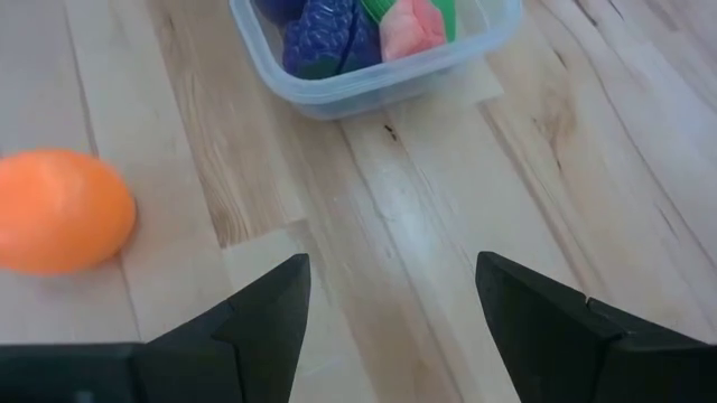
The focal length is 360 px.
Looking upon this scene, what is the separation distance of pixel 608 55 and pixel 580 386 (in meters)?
0.231

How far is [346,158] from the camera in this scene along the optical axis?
0.627ft

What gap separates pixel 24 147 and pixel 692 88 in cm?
37.4

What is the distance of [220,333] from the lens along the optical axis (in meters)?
0.061

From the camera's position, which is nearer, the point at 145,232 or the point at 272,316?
the point at 272,316

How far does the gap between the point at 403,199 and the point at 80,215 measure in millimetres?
138

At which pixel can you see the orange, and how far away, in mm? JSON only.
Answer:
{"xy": [62, 211], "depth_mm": 133}

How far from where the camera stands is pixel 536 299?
0.075 m

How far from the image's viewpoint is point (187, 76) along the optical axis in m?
0.201

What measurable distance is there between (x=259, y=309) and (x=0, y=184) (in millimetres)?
131

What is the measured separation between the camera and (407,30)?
5.97 inches

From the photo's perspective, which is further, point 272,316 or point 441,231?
point 441,231

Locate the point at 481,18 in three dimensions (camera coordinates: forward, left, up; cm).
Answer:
(17.1, -5.7, 8.8)

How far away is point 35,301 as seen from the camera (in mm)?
161

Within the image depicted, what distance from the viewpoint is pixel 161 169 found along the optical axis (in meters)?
0.184

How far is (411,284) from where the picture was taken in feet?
0.568

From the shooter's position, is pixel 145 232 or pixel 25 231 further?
pixel 145 232

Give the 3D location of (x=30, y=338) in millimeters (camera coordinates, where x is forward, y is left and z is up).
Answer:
(157, 143, -58)
